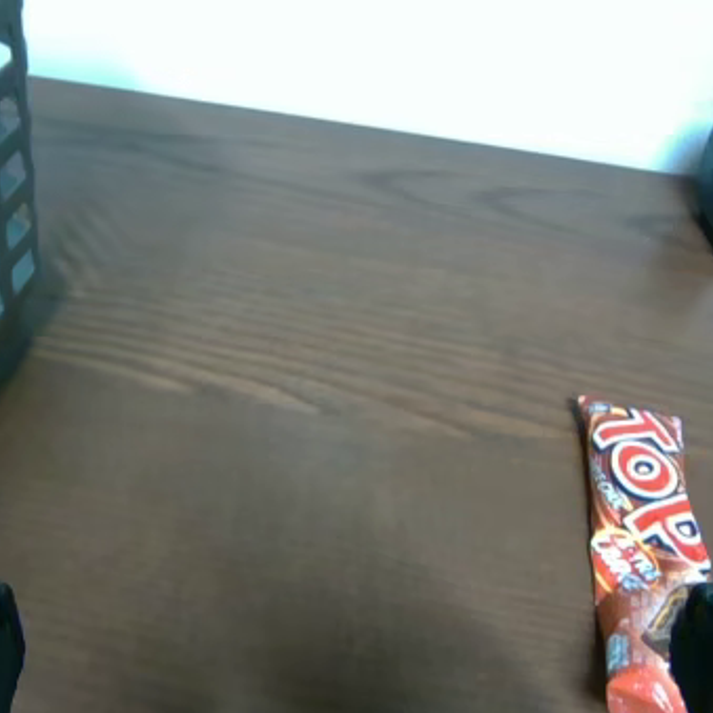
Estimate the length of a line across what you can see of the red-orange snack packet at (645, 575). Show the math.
True size ≈ 4.2 cm
Edges: (596, 580), (708, 570)
Size in pixels = √((708 - 596)² + (580 - 570)²) = 112 px
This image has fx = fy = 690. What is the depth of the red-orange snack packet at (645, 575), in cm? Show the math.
Depth = focal length · true size / size in pixels = 690 · 4.2 / 112 = 25.9 cm
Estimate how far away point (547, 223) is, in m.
0.48
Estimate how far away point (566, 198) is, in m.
0.52
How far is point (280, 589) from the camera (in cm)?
25.5
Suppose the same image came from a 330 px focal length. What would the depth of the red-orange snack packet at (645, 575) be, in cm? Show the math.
Depth = focal length · true size / size in pixels = 330 · 4.2 / 112 = 12.4 cm
